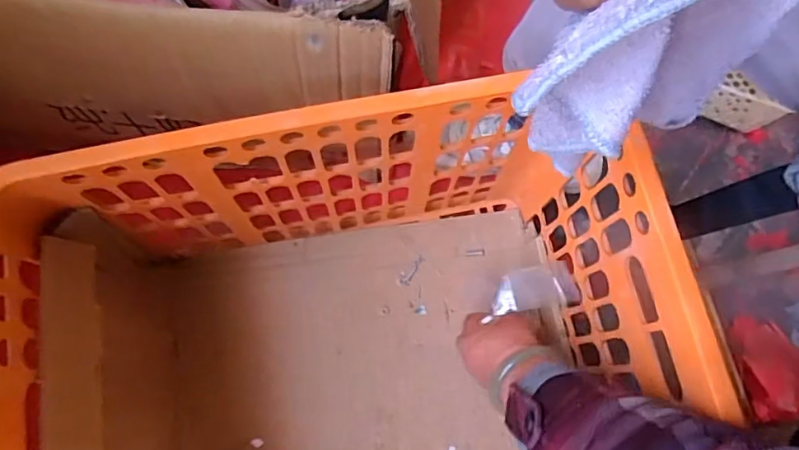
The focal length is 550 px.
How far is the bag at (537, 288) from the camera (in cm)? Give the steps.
Edge pixels: (482, 319), (579, 298)
True size ≈ 10.1 cm
Size in the image = sqrt((579 - 482)^2 + (319 - 298)^2) = 99 px
Distance from the camera = focal length * true size / size in the image = 550 * 10.1 / 99 = 56.1 cm
